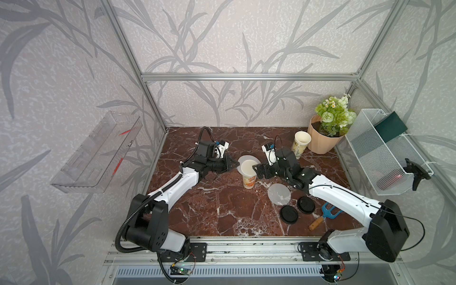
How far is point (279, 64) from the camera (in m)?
0.937
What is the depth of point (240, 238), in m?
0.807
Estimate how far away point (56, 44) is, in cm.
54.2
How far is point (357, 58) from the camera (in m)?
0.902
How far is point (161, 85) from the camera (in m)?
1.019
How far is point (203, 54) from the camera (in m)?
0.892
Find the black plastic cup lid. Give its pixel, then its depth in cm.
(289, 215), 83.5 cm
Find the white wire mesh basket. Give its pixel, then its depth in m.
(389, 158), 0.645 m
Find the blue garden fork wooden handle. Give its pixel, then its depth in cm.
(327, 213), 84.9 cm
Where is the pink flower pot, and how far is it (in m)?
(318, 142), 0.993 m
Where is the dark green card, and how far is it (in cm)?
(390, 127), 73.5 cm
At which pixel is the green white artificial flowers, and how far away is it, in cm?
(336, 117), 87.9 cm
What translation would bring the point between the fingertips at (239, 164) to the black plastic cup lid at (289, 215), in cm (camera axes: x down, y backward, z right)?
24.5, -0.9, 23.5
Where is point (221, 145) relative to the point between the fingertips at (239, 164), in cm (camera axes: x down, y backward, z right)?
-9.0, 3.7, -8.5
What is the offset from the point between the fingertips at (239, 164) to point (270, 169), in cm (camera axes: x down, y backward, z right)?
0.7, 10.9, 12.7
